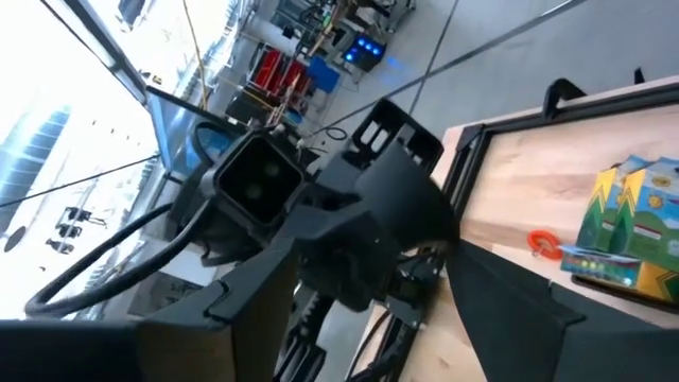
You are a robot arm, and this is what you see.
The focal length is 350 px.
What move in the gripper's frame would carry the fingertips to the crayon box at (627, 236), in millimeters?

right by 287; down by 110; forward by 219

